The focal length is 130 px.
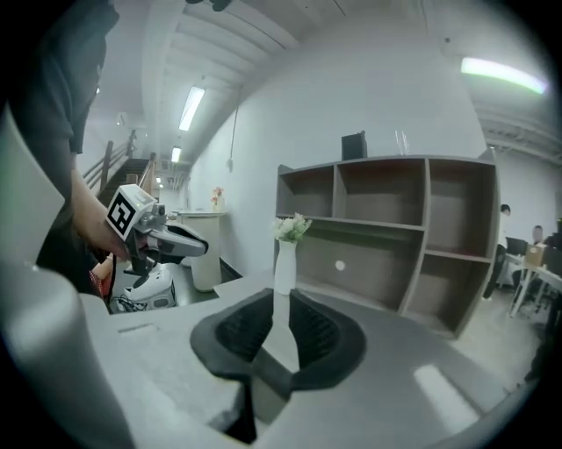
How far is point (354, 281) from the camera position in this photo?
22.01 inches

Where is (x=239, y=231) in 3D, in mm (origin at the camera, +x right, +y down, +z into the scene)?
(-452, 74, 1369)

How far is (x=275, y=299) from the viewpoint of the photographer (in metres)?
0.517

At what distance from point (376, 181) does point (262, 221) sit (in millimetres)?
840

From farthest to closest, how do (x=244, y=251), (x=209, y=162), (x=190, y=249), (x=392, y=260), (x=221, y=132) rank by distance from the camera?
(x=209, y=162), (x=221, y=132), (x=244, y=251), (x=392, y=260), (x=190, y=249)

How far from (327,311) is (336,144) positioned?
29.96 inches

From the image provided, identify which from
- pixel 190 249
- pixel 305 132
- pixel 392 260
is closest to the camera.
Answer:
pixel 190 249

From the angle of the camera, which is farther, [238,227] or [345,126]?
[238,227]

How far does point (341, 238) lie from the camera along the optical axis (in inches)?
23.93

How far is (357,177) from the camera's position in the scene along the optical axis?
1.723 ft

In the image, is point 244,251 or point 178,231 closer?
point 178,231

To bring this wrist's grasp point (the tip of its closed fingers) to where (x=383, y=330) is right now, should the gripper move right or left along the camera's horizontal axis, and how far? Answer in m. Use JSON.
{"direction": "right", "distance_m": 0.352}

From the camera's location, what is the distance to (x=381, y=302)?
1.500 feet

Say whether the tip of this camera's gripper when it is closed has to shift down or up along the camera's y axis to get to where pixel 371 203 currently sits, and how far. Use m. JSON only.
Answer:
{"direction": "up", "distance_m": 0.144}

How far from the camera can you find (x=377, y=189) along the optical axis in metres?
0.477

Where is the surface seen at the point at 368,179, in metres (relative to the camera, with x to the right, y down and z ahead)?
(0.375, -0.195, 0.498)

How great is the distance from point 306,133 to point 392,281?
0.923 meters

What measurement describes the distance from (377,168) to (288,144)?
0.632 meters

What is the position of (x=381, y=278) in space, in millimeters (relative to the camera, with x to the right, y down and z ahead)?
(434, 237, 473)

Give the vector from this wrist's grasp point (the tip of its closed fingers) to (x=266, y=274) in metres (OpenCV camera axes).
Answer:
(-0.081, 0.241, 0.628)

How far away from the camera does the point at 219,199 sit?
4.989 ft

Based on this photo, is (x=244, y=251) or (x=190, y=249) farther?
(x=244, y=251)

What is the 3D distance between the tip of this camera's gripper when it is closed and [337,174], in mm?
495

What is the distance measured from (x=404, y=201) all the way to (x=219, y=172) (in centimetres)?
203.3

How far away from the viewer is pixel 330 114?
0.606m

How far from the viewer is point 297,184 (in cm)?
75.2

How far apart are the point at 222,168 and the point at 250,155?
734mm
